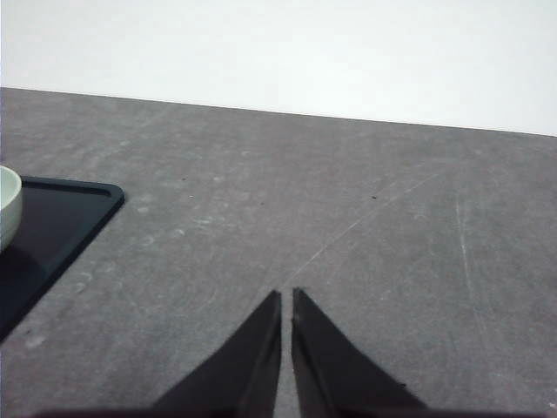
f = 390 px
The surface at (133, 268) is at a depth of 12.8 inches.
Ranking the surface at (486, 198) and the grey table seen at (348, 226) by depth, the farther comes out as the surface at (486, 198).
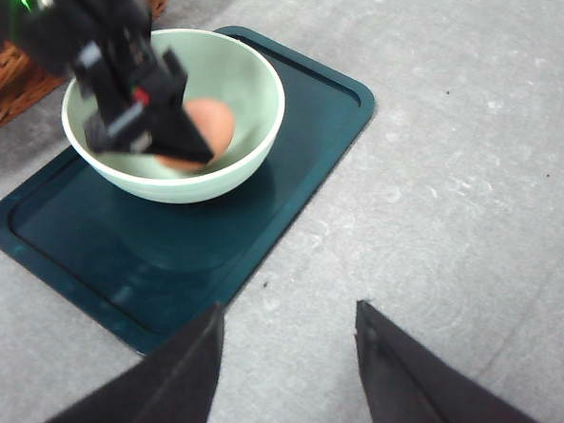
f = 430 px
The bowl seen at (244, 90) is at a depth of 11.9 inches.
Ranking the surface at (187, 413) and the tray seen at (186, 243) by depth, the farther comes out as the tray seen at (186, 243).
